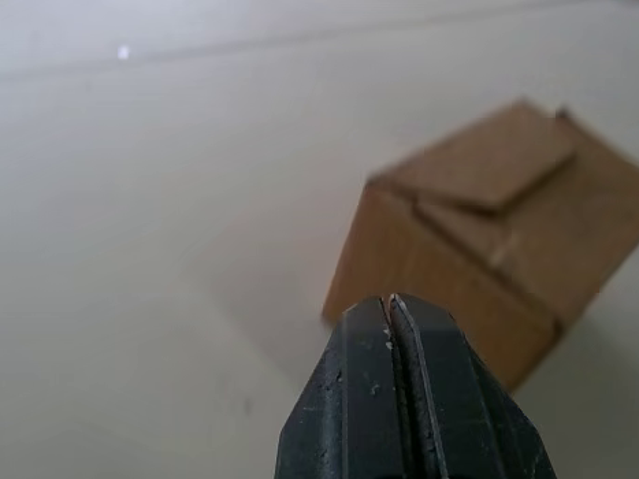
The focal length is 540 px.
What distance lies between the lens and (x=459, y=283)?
13.3cm

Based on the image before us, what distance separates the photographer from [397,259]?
0.145 meters

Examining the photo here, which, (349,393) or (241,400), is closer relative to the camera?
(349,393)

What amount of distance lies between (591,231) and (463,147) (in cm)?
4.4

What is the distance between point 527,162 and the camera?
0.164m

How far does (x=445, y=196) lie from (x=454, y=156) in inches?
0.80

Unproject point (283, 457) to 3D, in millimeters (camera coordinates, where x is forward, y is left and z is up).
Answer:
(62, 4, -25)

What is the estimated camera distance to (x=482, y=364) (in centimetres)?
7.1

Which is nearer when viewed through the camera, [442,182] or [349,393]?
[349,393]

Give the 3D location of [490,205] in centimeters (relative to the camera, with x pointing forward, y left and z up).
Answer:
(14.1, -4.5, 0.9)

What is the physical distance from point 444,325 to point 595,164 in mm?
134

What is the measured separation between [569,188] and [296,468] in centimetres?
13.9

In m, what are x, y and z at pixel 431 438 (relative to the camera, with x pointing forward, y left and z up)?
(0.059, -0.013, -0.022)

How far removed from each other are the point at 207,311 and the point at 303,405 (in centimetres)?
11.4

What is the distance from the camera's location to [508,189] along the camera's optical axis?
5.88 inches

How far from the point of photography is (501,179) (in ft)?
0.500

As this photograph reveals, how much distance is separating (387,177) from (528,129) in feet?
0.227

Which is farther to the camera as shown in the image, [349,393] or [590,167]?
[590,167]

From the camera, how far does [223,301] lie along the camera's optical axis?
18.0 cm

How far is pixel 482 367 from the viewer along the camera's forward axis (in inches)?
2.75

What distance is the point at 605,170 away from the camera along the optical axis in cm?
18.0
